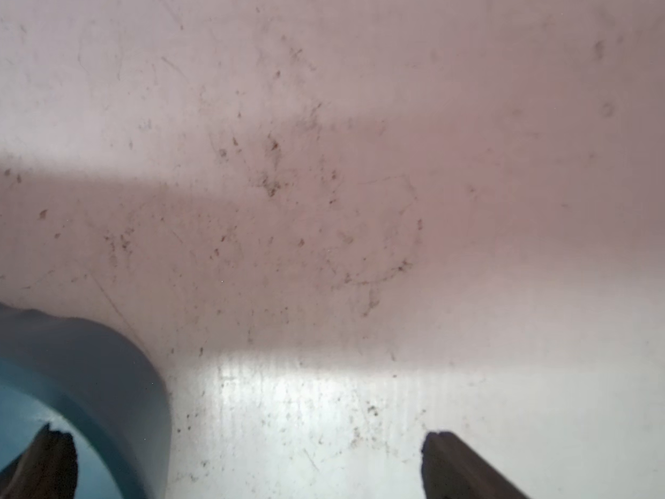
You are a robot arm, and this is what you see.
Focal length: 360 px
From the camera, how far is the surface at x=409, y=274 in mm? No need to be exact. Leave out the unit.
155
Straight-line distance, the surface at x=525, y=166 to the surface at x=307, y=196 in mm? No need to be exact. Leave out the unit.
87
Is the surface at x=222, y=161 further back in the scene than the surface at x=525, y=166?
no
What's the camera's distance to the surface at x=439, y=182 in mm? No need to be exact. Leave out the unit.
155
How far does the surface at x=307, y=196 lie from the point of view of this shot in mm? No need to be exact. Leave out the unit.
144
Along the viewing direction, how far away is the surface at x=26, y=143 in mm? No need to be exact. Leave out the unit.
118
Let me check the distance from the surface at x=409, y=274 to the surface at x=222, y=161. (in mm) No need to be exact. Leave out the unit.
86
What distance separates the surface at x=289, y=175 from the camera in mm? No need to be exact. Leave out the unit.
142
